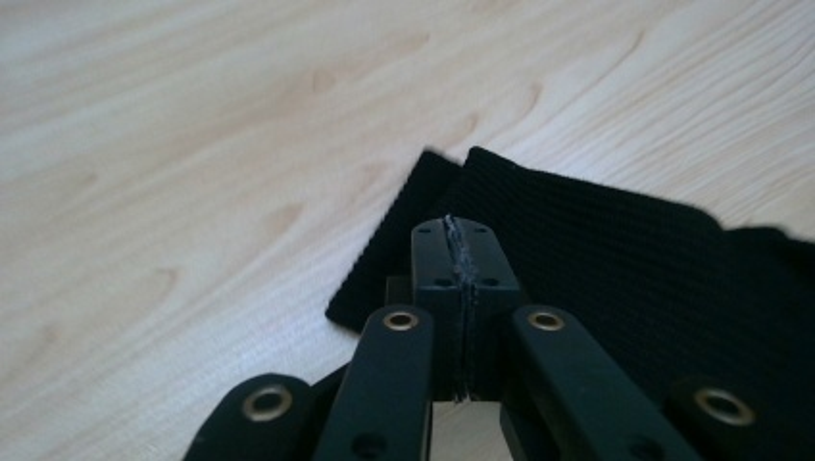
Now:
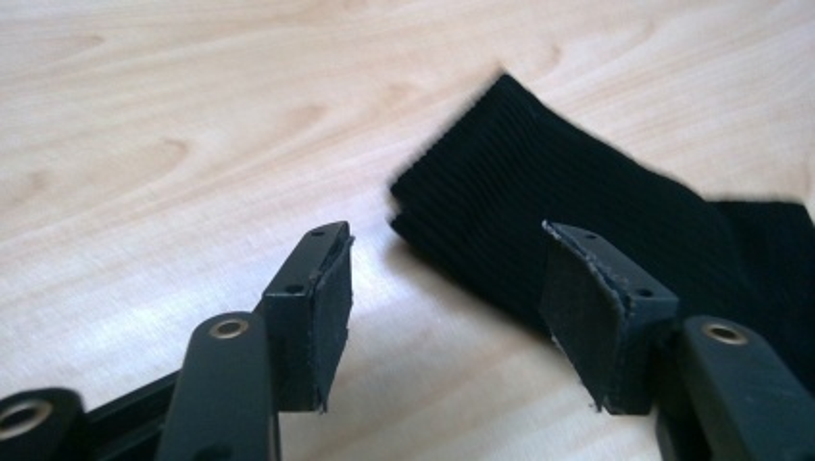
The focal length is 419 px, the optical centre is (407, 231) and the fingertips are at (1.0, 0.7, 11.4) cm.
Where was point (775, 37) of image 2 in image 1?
[786, 12]
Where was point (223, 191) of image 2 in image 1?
[211, 314]
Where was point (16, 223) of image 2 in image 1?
[35, 381]
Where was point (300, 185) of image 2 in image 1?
[283, 294]
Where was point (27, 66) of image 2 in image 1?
[37, 219]
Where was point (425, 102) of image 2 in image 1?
[400, 178]
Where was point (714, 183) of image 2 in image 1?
[730, 207]
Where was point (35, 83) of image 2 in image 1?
[44, 235]
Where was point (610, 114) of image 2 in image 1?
[601, 147]
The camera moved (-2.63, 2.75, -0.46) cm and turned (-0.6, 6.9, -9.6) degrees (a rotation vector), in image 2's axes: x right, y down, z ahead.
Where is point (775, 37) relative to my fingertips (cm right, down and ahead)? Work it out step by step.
Match in image 1: (786, 12)
Lens distortion: small
Corrected for the turn = (786, 12) rotated by (0.6, -6.9, 9.6) degrees = (732, 84)
Parallax in y = 84 - 37 = 47 px
Pixels from centre = 84 - 231 = -147 px
Depth = (focal length × move down - pixels from centre × move ahead) / parallax = (419 × 2.75 - (-147) × (-0.46)) / 47 = (1152.25 - 67.62) / 47 = 1084.63 / 47 = 23.1 cm
Right of the camera ≈ 20.5 cm
Down from the camera ≈ -10.7 cm
From the fingertips = (right, down, depth) - fingertips = (20.5, -10.7, 23.1) - (1.0, 0.7, 11.4) = (19.5, -11.4, 11.7) cm
Is that point where the fingertips would close? no
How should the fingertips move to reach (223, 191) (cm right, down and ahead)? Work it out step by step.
Match in image 1: (211, 314)
Lens distortion: small
Corrected for the turn = (211, 314) rotated by (0.6, -6.9, 9.6) degrees = (134, 275)
Parallax in x = 134 - 223 = -89 px
Pixels from centre = 134 - 407 = -273 px
Depth = (focal length × move right - pixels from centre × move ahead) / parallax = (419 × (-2.63) - (-273) × (-0.46)) / (-89) = (-1101.97 - 125.58) / (-89) = -1227.55 / (-89) = 13.8 cm
Right of the camera = (x - centre x) × depth / focal length = (223 - 407) × 13.8 / 419 = -6.1 cm
Down from the camera = (y - centre y) × depth / focal length = (191 - 231) × 13.8 / 419 = -1.3 cm
From the fingertips = (right, down, depth) - fingertips = (-6.1, -1.3, 13.8) - (1.0, 0.7, 11.4) = (-7.1, -2.0, 2.4) cm
Is that point where the fingertips would close? no
